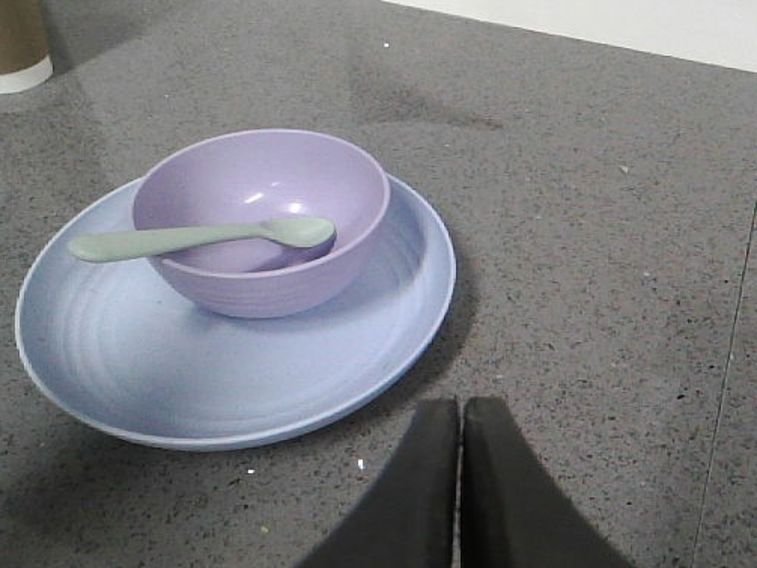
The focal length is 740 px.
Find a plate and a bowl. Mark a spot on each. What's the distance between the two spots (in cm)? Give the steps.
Plate: at (155, 369), depth ≈ 36.6 cm
Bowl: at (249, 177), depth ≈ 44.6 cm
Offset across the image ≈ 10.6 cm
Depth offset = 44.6 - 36.6 = 8.0 cm
Straight-line distance = sqrt(offset across the image^2 + depth offset^2) = sqrt(10.6^2 + 8.0^2) = 13.3 cm
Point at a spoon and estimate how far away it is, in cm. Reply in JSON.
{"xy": [300, 231], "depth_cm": 43.4}
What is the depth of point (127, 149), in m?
0.523
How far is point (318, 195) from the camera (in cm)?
45.4
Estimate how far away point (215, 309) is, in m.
0.367
